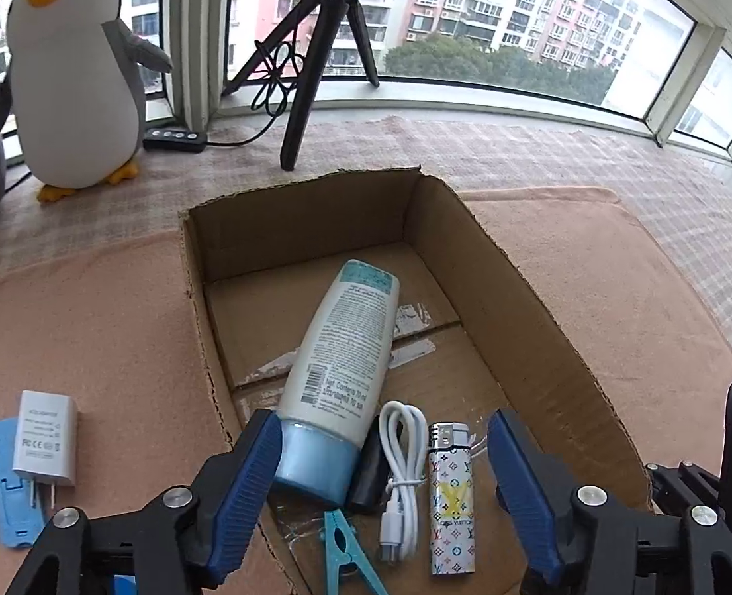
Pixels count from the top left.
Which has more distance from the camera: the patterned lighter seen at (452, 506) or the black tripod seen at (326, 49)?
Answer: the black tripod
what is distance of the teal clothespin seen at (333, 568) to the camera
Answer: 14.8 centimetres
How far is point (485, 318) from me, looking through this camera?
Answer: 24.3 centimetres
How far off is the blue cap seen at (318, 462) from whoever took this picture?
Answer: 16.7 centimetres
